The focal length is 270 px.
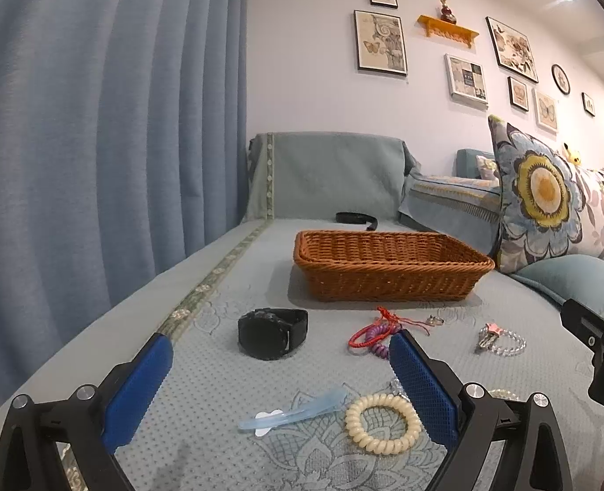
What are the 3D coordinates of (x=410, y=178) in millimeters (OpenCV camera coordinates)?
(545, -337, 1262)

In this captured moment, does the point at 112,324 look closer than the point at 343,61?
Yes

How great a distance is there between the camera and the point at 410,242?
0.48 m

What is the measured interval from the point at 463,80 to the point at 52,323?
2118mm

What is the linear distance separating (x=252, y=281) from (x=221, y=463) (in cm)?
31.2

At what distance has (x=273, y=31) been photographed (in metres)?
1.27

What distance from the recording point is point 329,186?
1.29 meters

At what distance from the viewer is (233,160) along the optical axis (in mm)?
1265

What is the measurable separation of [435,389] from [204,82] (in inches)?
41.41

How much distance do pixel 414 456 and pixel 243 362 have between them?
0.17 meters

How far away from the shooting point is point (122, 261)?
1.576ft

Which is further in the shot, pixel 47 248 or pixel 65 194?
pixel 65 194

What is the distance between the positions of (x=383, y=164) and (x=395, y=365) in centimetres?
132.6

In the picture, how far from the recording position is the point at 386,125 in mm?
1397

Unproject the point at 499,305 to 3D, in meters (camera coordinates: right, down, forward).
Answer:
(0.306, 0.087, 0.328)

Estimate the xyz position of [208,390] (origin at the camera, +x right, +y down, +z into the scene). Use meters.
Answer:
(-0.075, 0.117, 0.188)

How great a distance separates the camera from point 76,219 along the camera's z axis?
342 millimetres

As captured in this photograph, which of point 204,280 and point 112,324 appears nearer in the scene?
point 112,324

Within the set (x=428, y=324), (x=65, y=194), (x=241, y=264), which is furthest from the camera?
(x=241, y=264)

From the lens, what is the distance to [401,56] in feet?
4.16

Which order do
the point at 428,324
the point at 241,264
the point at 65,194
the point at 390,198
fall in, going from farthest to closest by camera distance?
1. the point at 390,198
2. the point at 241,264
3. the point at 65,194
4. the point at 428,324

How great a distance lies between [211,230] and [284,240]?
0.36 meters

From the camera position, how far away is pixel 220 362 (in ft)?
0.74
